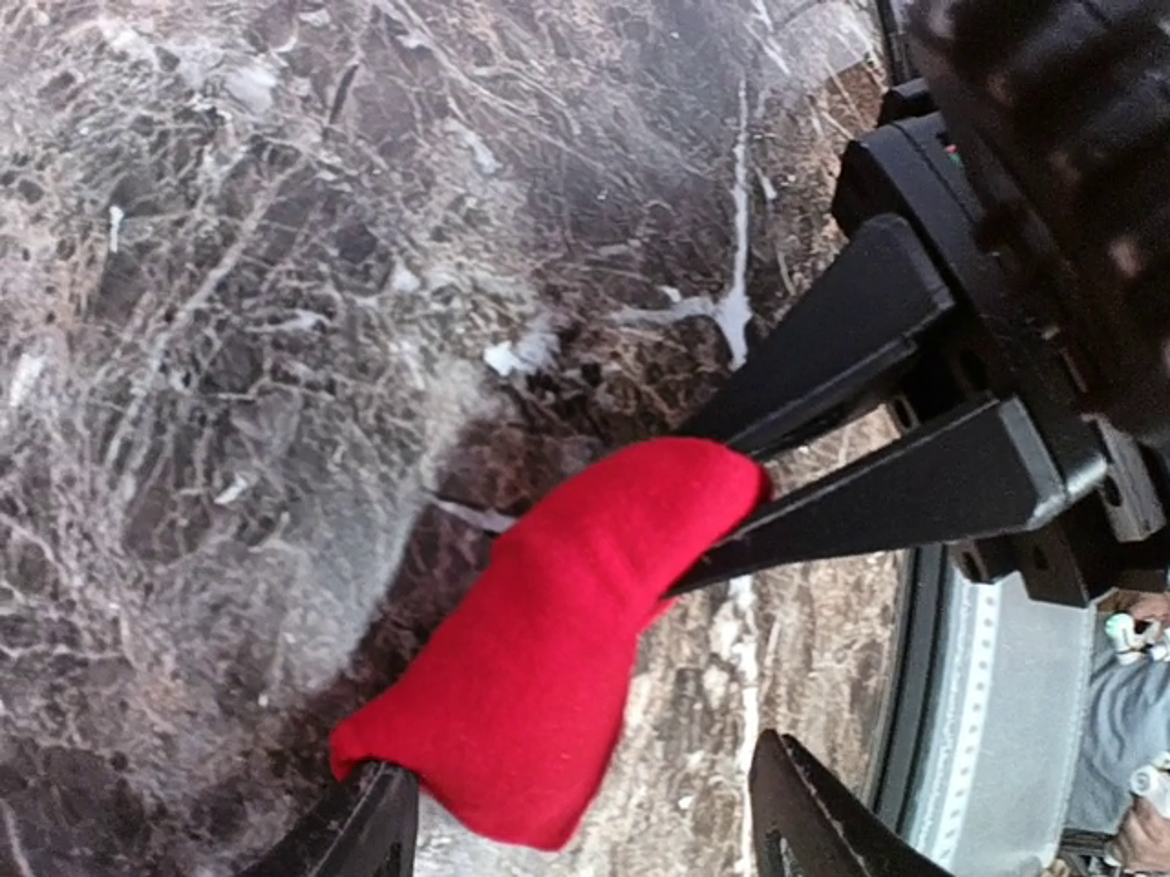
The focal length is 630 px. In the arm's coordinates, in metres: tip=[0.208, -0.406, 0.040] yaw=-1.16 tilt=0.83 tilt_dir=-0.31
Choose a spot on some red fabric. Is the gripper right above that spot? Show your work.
Red fabric: at (505, 711)
Where the gripper would land: (584, 773)
Gap right in the picture ≈ -0.014 m
Gap up in the picture ≈ 0.014 m
Picture right, in the arm's axes = (cos(yaw), sin(yaw)) = (cos(-1.16), sin(-1.16)) = (0.399, -0.917)
Picture up, in the arm's axes = (-sin(yaw), cos(yaw)) = (0.917, 0.399)
Move = gap right × picture right + gap up × picture up = -0.014 × (0.399, -0.917) + 0.014 × (0.917, 0.399) = (0.007, 0.018) m
Goal = tip + move = (0.208, -0.406) + (0.007, 0.018) = (0.215, -0.388) m
Length of the move = √(0.007² + 0.018²) = 0.019 m
Lined up (within 0.02 m)? 0.019 < 0.02, so yes
